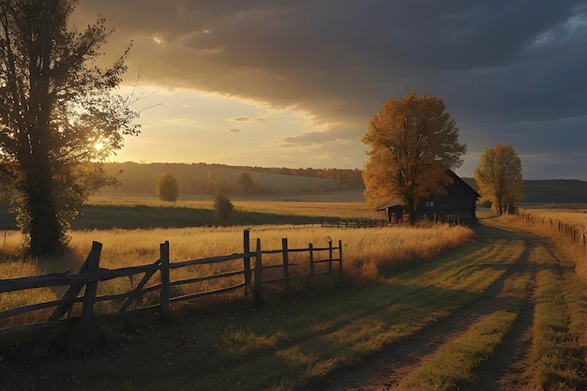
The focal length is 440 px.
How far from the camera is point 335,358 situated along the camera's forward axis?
26.5ft

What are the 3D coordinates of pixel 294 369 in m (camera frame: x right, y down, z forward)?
(0.02, 2.94, 7.48)

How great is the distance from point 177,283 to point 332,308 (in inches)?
171

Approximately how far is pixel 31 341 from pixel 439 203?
52.9 meters

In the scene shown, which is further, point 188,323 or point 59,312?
point 188,323

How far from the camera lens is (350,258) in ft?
59.2

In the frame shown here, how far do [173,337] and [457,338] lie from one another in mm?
6055

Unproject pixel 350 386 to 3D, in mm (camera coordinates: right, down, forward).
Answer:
(899, 3030, 7035)

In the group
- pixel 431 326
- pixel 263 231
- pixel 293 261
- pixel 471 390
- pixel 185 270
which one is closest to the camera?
pixel 471 390

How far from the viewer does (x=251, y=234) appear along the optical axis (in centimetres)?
3622

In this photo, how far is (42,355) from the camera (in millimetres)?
7605

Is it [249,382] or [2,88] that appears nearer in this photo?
[249,382]

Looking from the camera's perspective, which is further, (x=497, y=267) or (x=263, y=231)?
(x=263, y=231)

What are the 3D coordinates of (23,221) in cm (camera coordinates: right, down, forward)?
(-1223, 119, 2014)

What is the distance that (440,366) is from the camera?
25.5 ft

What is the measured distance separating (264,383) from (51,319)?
404cm

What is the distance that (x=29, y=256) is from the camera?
19.5 meters

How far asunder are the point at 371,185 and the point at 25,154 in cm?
3345

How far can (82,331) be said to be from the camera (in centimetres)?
810

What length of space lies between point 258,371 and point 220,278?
509 centimetres

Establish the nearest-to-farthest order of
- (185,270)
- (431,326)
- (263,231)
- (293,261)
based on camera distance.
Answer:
(431,326), (185,270), (293,261), (263,231)

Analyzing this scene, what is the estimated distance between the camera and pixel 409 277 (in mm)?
17766

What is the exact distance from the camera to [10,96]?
18.5 m
